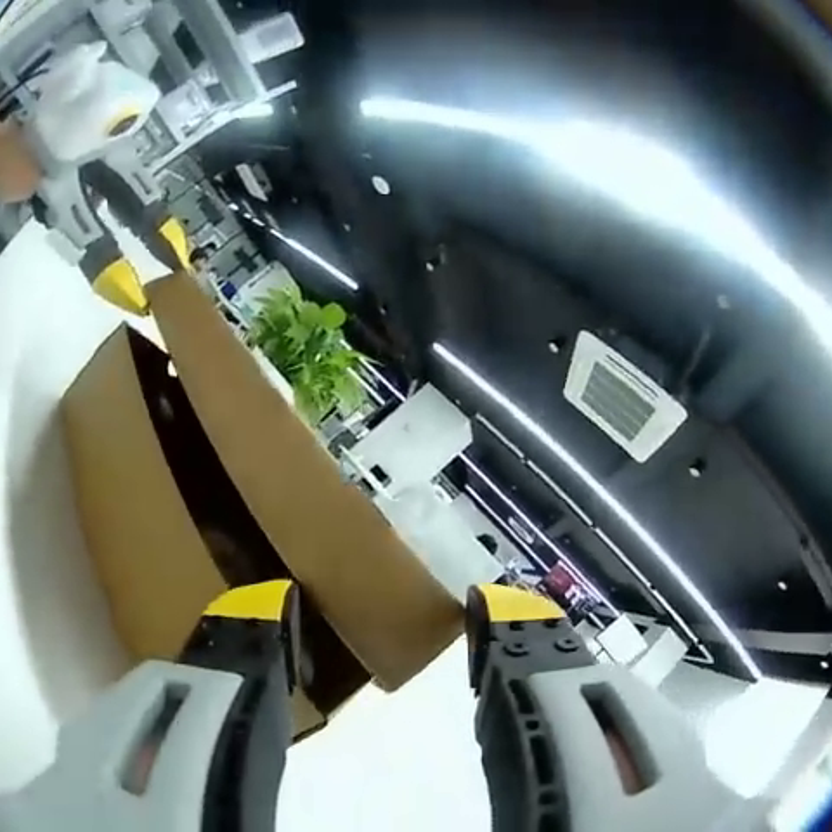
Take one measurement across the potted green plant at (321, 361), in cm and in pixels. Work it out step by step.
Real size ≈ 35.9 cm
Endpoints: (270, 291), (354, 406)
Size in pixels = sqrt((354 - 270)^2 + (406 - 291)^2) = 142 px
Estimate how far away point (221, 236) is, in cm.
487.3
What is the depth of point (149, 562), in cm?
14.7
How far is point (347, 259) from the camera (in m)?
4.876
